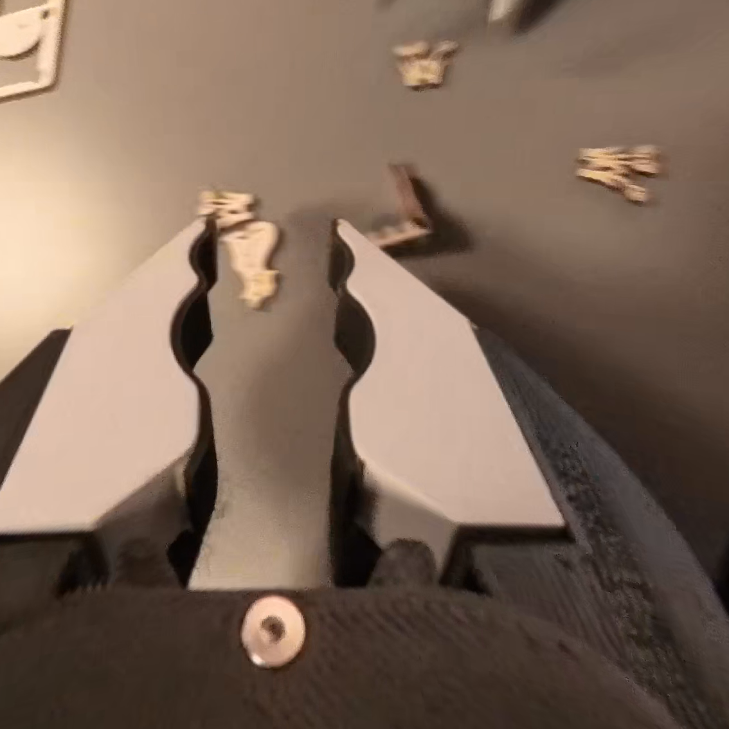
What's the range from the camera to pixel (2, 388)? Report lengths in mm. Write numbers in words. seventy-five millimetres
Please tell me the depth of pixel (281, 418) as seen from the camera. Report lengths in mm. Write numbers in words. one hundred sixty-five millimetres
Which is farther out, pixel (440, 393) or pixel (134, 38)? pixel (134, 38)
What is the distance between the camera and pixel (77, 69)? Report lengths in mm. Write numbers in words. one hundred ninety-seven millimetres
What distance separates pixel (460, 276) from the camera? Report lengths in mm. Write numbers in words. one hundred sixty-eight millimetres
